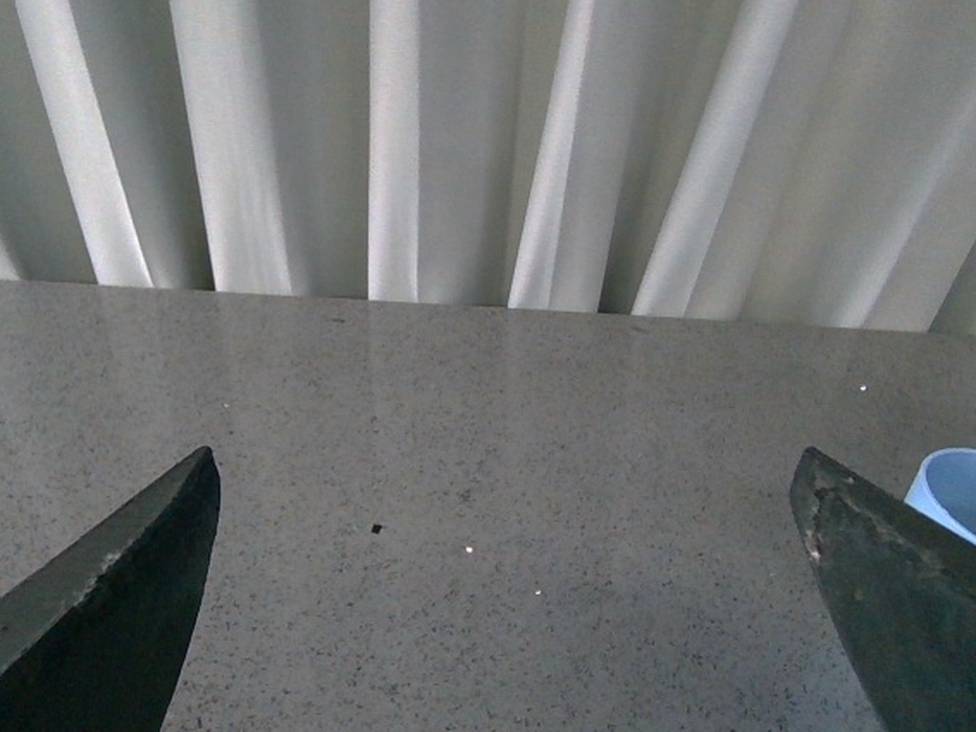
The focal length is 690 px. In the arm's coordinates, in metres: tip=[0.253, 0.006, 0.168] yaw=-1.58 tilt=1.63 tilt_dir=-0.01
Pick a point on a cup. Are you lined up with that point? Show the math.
Cup: at (961, 491)
Going straight down, the gripper lands: below the image
Offset right in the image ≈ 0.275 m
Offset up in the image ≈ 0.203 m
Image right, in the arm's axes = (cos(yaw), sin(yaw)) = (cos(-1.58), sin(-1.58)) = (-0.009, -1.000)
Image up, in the arm's axes = (-sin(yaw), cos(yaw)) = (1.000, -0.009)
Move = offset right × image right + offset up × image up = 0.275 × (-0.009, -1.000) + 0.203 × (1.000, -0.009) = (0.201, -0.277) m
New position = tip + move = (0.253, 0.006) + (0.201, -0.277) = (0.454, -0.271) m
Distance to move = √(0.201² + (-0.277)²) = 0.342 m
Lined up (within 0.02 m)? 0.342 ≥ 0.02, so no
